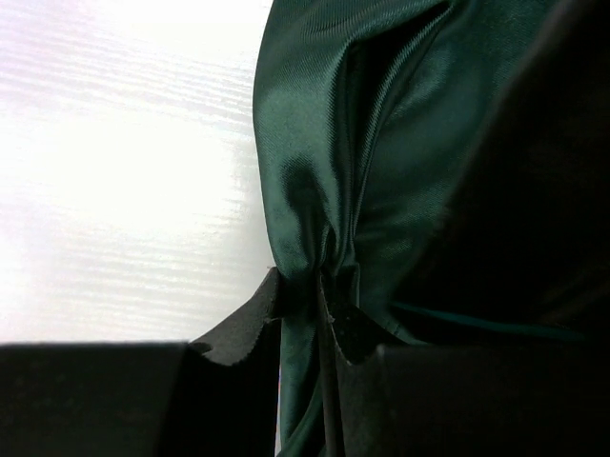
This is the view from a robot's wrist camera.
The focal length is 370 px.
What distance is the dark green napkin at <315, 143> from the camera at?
Approx. 11.6 centimetres.

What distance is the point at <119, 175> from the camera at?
Approx. 14.1 centimetres.

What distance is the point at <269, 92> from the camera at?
Approx. 11.7 centimetres.

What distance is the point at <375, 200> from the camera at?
Approx. 13.2 centimetres.

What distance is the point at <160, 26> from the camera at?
Approx. 12.7 centimetres.

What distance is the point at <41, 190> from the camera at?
Approx. 14.2 centimetres.

